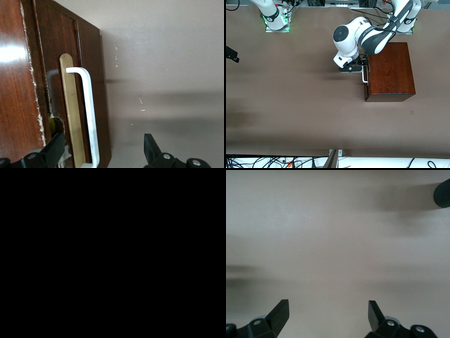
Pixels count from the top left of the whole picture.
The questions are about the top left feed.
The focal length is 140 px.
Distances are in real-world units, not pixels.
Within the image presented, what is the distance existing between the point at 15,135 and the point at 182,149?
0.337m

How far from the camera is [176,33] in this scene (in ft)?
0.935

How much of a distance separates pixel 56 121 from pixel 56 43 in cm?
10.1

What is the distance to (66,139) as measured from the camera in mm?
185

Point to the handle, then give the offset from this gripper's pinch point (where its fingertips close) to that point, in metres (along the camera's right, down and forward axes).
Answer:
(89, 116), offset (-0.023, -0.019, 0.027)

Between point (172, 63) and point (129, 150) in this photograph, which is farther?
point (129, 150)

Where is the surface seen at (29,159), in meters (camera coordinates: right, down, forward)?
(-0.063, 0.056, 0.102)

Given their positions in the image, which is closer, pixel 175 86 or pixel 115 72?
pixel 175 86

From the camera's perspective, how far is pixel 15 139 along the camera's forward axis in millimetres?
169

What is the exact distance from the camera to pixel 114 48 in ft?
1.073

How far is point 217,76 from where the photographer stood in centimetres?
27.6

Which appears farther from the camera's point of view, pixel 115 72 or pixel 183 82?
pixel 115 72

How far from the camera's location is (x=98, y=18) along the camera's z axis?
1.072 ft

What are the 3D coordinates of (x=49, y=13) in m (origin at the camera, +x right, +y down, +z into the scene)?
(-0.078, -0.088, 0.164)

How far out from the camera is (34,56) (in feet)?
0.481

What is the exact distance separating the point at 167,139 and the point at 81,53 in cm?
27.9

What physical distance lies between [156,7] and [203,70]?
167 millimetres

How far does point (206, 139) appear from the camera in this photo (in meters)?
0.301
